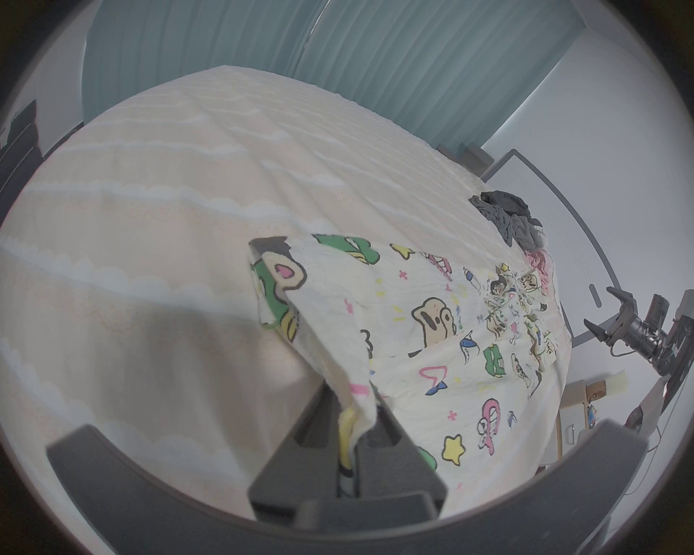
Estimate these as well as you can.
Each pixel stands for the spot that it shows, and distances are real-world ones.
[request] Now find how far the spot at pixel (299, 163) is from the spot at pixel (470, 242). A rough figure will do. Use a full sentence.
[reply] As the crow flies, the spot at pixel (470, 242) to the spot at pixel (299, 163) is 33 cm.
[request] what is distance of the spot at pixel (470, 242) to the camera
A rough figure will do. Use a full sentence.
[reply] By my estimate, the spot at pixel (470, 242) is 32 cm from the camera.
[request] The spot at pixel (207, 405) vs the spot at pixel (299, 163): is the first one nearer the camera?
[reply] yep
[request] Between the spot at pixel (489, 137) and the spot at pixel (401, 236), which is further from where the shot was taken? Use a full sentence.
[reply] From the camera's viewpoint, the farther of the spot at pixel (401, 236) and the spot at pixel (489, 137) is the spot at pixel (489, 137).
[request] What distance separates the spot at pixel (489, 137) from the spot at pixel (483, 255)? A rough figure will do. Use a full sentence.
[reply] The straight-line distance between the spot at pixel (489, 137) and the spot at pixel (483, 255) is 193 cm.
[request] How distant is the spot at pixel (377, 213) from the spot at pixel (401, 236)? A rough figure will do. Use a full sentence.
[reply] The estimated distance from the spot at pixel (377, 213) to the spot at pixel (401, 236) is 4 cm.
[request] Measured from the camera, is the spot at pixel (483, 255) farther than the spot at pixel (377, 213)?
[reply] yep
